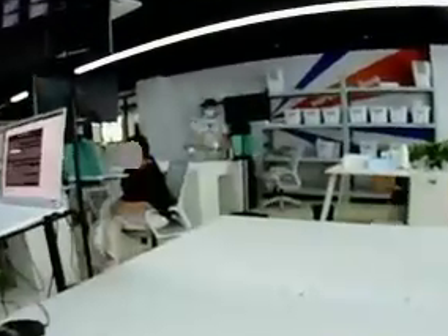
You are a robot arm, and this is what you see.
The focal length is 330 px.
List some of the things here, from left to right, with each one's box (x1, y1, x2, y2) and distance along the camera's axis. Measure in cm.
- white storage bin: [315, 139, 341, 159]; 496.6 cm
- white storage bin: [368, 106, 390, 125]; 437.1 cm
- white storage bin: [410, 104, 431, 125]; 395.5 cm
- white storage bin: [412, 60, 432, 88]; 384.8 cm

